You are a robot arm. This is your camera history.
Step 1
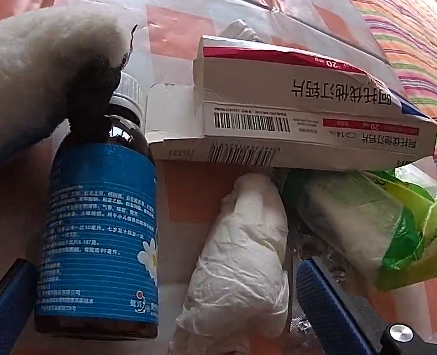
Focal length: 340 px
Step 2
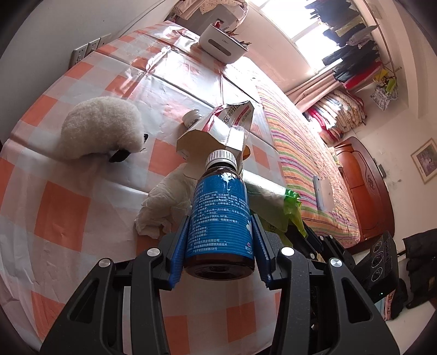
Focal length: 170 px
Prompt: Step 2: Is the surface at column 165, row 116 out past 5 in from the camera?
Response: yes

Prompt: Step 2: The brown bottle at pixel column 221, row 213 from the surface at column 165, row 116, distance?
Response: Best guess: 8.7 in.

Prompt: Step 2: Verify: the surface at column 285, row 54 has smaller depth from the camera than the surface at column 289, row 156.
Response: no

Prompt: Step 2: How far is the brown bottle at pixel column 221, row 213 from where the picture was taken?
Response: Its depth is about 3.9 in.

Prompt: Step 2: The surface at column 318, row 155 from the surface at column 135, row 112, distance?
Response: It comes to 48.8 in.

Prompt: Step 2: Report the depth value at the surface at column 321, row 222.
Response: About 21.7 in.

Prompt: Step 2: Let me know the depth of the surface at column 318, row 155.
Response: Looks like 42.5 in.

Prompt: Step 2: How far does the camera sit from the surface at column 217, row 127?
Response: 6.5 in from the camera.

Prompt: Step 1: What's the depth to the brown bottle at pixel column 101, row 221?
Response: Somewhere near 4.0 in.

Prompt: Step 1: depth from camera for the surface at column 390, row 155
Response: Roughly 6.2 in.

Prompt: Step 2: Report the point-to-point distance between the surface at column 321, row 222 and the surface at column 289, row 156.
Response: Roughly 11.2 in in a straight line.

